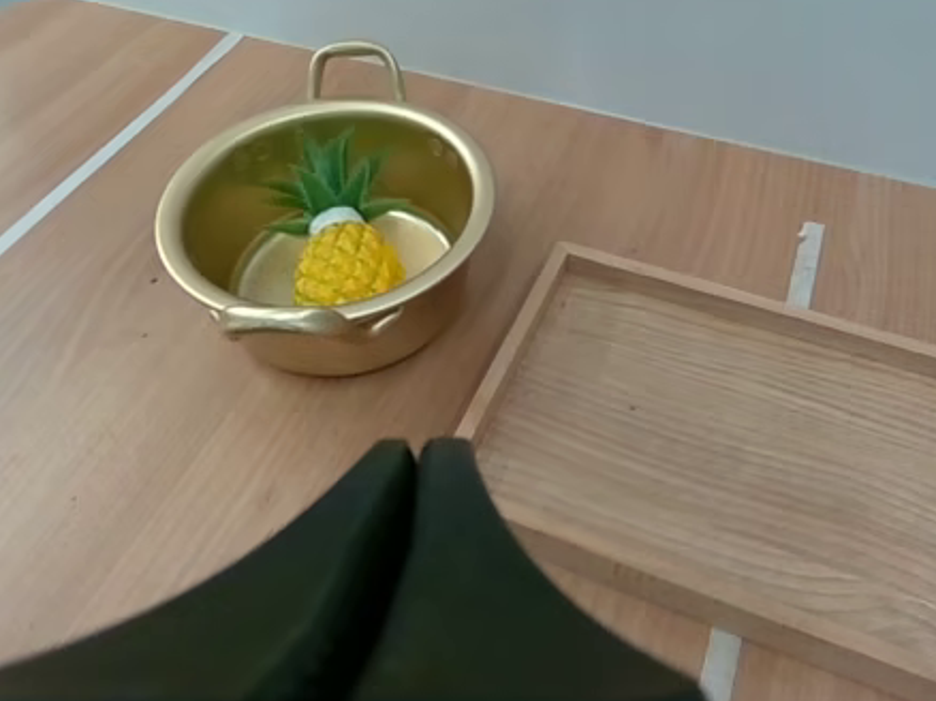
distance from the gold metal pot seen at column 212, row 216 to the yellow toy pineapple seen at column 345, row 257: 91 millimetres
